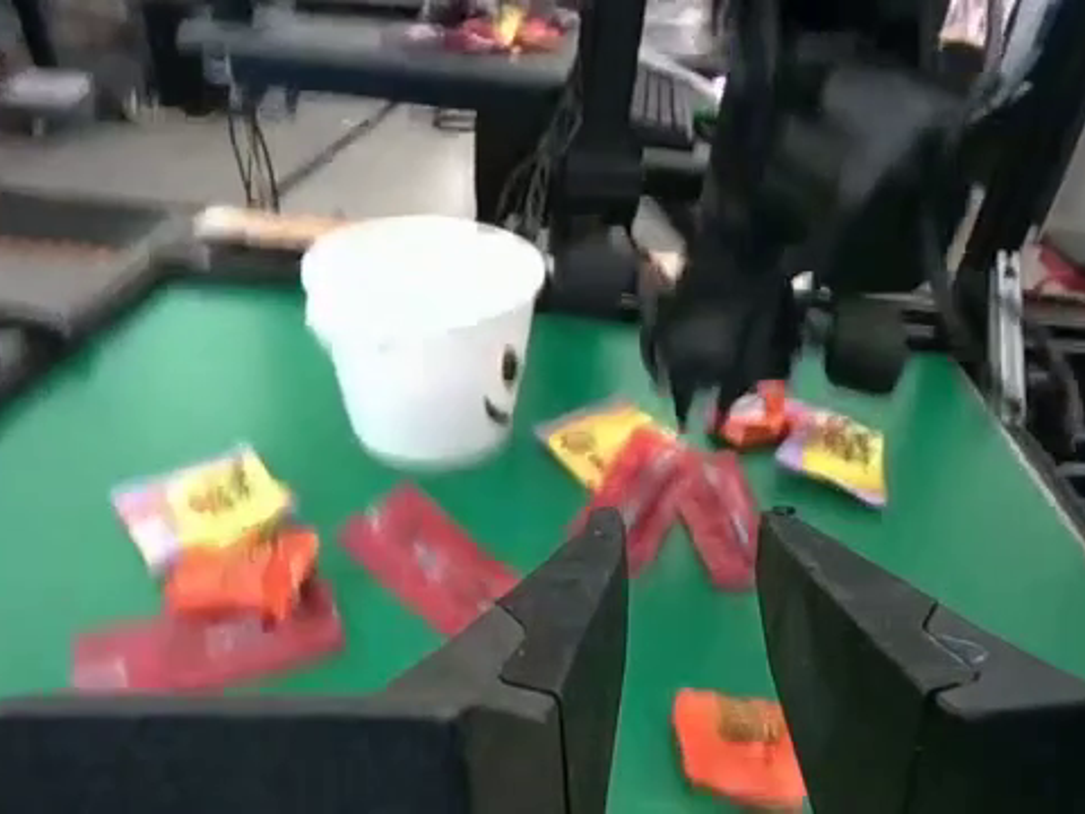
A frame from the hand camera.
<question>The yellow candy packet seen at 830,451 and the bucket seen at 423,281: distance? Use inches.</question>
<answer>Around 12.0in.</answer>
<question>narrower than 6in, the bucket seen at 423,281?</question>
<answer>yep</answer>
<question>What's the z-distance of the yellow candy packet seen at 830,451 from the camera? Use inches.</question>
<answer>Looks like 19.6in.</answer>
